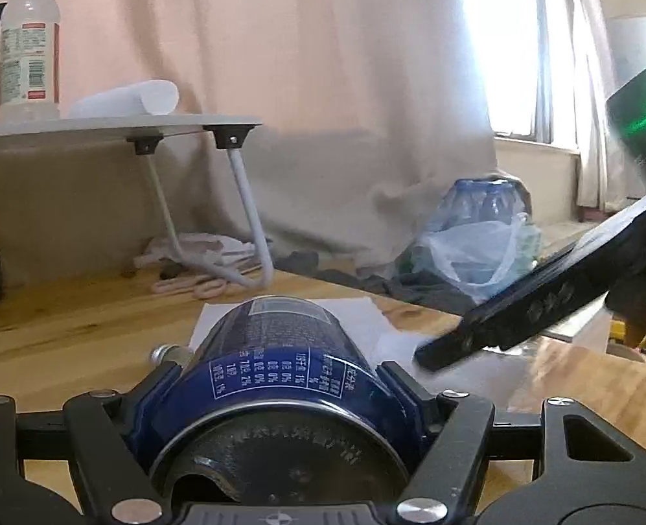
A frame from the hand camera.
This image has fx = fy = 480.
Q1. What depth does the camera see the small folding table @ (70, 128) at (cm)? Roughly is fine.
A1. 36 centimetres.

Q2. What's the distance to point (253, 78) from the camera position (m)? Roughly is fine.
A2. 0.78 metres or so.

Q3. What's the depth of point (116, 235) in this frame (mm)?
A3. Maybe 697 millimetres.

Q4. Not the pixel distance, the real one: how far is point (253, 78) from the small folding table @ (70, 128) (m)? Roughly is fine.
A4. I'd say 0.48 metres.

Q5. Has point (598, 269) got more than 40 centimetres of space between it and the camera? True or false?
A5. False

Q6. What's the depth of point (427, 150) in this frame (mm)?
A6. It's roughly 1049 millimetres from the lens.

